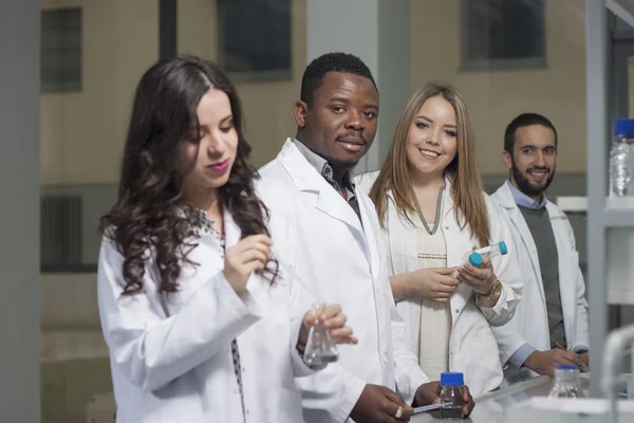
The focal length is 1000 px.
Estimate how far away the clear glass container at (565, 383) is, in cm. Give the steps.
Edge pixels: (548, 394), (582, 394)
Physical size ≈ 6.7 cm
Size in the image = 582 - 548 = 34 px
Depth = focal length * physical size / size in the image = 1000 * 6.7 / 34 = 197.1 cm
